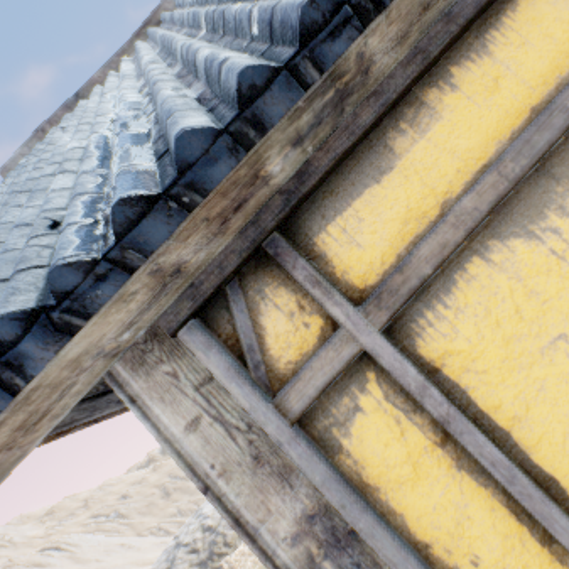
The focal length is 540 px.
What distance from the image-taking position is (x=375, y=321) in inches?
64.1

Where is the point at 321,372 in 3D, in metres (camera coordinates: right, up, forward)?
(0.12, -0.25, 1.67)

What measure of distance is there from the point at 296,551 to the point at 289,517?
0.31 feet

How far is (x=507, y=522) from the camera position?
1559 millimetres

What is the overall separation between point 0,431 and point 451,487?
1188mm

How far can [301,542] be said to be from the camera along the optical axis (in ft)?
5.59

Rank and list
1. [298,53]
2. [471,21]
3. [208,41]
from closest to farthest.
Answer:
[298,53] < [471,21] < [208,41]

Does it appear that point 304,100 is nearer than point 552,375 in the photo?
Yes

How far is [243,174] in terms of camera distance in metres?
1.30

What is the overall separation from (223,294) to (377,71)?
841 mm

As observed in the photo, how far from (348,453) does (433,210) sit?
772 mm

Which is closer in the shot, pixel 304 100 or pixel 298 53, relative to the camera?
pixel 298 53

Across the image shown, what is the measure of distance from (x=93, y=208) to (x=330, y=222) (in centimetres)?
68

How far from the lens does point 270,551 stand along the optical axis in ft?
5.66

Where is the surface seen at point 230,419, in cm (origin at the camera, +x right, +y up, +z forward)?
(-15, -40, 177)

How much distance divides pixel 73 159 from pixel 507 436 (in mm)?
2067

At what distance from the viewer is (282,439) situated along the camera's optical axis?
169 centimetres

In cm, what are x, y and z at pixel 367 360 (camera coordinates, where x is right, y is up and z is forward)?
(26, -22, 166)

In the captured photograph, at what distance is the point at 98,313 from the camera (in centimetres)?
131

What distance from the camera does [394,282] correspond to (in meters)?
1.62

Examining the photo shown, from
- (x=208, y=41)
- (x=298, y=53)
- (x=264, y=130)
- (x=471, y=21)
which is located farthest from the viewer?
(x=208, y=41)

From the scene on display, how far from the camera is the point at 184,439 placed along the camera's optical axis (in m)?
1.80

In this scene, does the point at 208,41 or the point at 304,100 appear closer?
the point at 304,100
